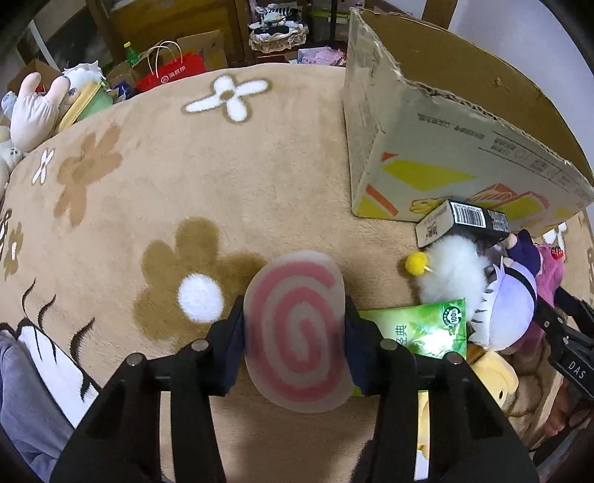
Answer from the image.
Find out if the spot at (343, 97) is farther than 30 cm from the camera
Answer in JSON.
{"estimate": false}
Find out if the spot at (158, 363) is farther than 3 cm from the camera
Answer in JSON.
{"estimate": true}
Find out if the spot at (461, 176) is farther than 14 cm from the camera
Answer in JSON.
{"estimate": false}
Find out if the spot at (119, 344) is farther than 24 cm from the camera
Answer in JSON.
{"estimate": false}
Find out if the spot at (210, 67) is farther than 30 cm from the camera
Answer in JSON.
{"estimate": true}
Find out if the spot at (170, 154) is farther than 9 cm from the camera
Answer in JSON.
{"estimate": true}
